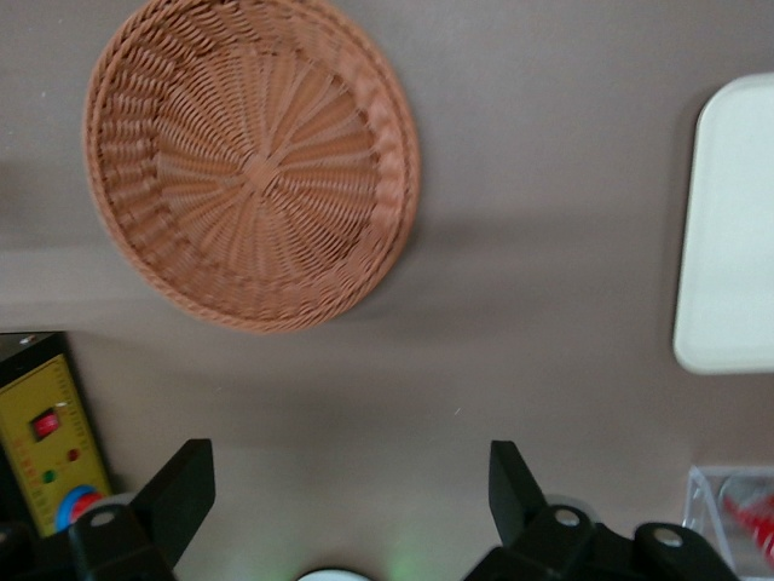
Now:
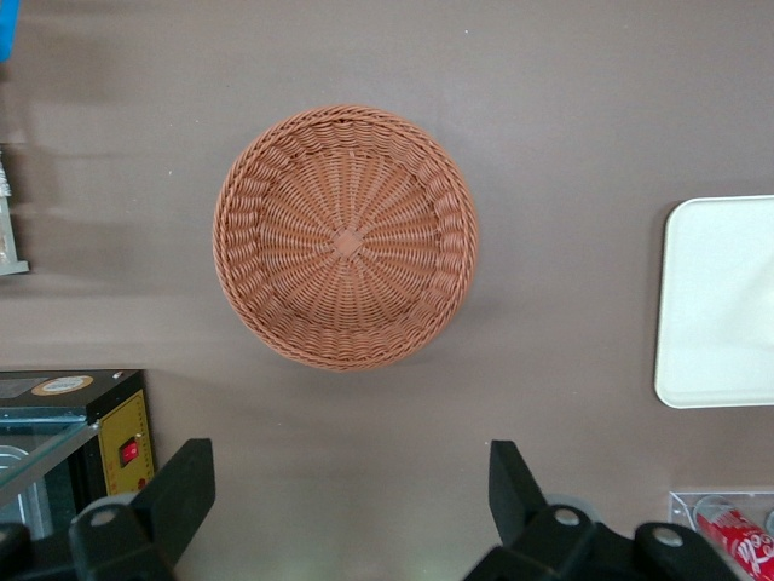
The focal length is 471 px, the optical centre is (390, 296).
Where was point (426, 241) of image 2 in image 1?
[359, 165]
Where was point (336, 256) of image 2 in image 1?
[249, 189]
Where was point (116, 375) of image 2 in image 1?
[25, 340]
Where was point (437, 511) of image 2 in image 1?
[405, 484]
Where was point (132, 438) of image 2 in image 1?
[49, 409]
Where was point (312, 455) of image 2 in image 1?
[259, 423]
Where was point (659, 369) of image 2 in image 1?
[681, 319]
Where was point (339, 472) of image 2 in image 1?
[291, 441]
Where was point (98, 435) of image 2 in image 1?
out of view
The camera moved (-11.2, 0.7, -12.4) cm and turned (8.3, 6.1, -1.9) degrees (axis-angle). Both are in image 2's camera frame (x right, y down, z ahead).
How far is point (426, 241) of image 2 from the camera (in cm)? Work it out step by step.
Match in image 1: (359, 165)
Lens distortion: small
Corrected for the turn = (359, 165) rotated by (-8.3, -6.1, 1.9) degrees = (313, 233)
Shift in x = 313 − 426 = -113 px
Pixels from centre = 313 − 390 = -77 px
Depth = (focal length × move right − pixels from centre × move ahead) / shift = (471 × (-11.2) − (-77) × (-12.4)) / (-113) = (-5275.2 − 954.8) / (-113) = -6230 / (-113) = 55.1 cm
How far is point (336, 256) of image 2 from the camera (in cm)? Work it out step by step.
Match in image 1: (249, 189)
Lens distortion: small
Corrected for the turn = (249, 189) rotated by (-8.3, -6.1, 1.9) degrees = (199, 251)
Shift in x = 199 − 336 = -137 px
Pixels from centre = 199 − 390 = -191 px
Depth = (focal length × move right − pixels from centre × move ahead) / shift = (471 × (-11.2) − (-191) × (-12.4)) / (-137) = (-5275.2 − 2368.4) / (-137) = -7643.6 / (-137) = 55.8 cm
